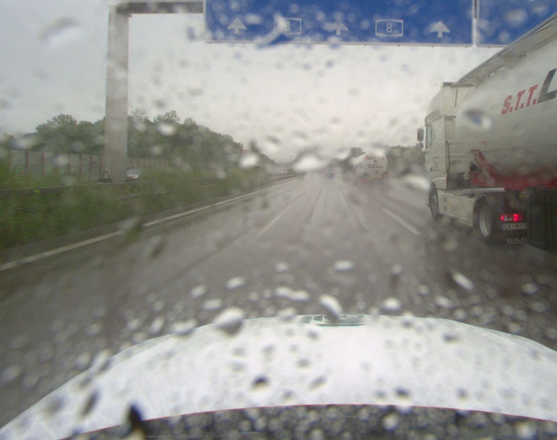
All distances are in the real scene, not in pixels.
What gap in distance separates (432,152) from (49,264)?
1013 centimetres

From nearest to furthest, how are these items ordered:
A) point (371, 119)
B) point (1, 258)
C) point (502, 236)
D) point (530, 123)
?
point (530, 123)
point (502, 236)
point (1, 258)
point (371, 119)

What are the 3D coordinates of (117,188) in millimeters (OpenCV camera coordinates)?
(-5192, -1122, 13613)

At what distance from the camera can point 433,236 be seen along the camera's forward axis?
854cm

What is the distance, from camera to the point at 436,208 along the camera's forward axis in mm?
10854

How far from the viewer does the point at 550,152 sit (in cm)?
524

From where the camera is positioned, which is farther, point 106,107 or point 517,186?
point 106,107

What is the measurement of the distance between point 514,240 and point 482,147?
236cm

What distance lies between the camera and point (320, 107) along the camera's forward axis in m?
14.5

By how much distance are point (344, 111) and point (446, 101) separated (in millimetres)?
5462

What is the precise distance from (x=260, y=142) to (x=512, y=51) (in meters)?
30.6

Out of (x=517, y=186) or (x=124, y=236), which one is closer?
(x=517, y=186)

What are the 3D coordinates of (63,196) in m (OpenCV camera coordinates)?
(-5.52, -0.71, 11.02)

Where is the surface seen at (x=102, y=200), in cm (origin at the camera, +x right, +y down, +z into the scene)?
(-508, -67, 1233)

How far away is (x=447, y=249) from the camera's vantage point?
7.12 metres

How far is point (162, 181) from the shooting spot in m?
16.8

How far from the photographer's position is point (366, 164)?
3492 cm

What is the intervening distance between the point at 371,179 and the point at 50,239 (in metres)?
29.0

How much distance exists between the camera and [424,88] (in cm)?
1379

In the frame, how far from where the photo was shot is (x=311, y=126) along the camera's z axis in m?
14.7

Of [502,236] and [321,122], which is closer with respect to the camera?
[502,236]

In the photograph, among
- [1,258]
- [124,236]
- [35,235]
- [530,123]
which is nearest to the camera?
[530,123]

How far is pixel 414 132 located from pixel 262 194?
2357 centimetres
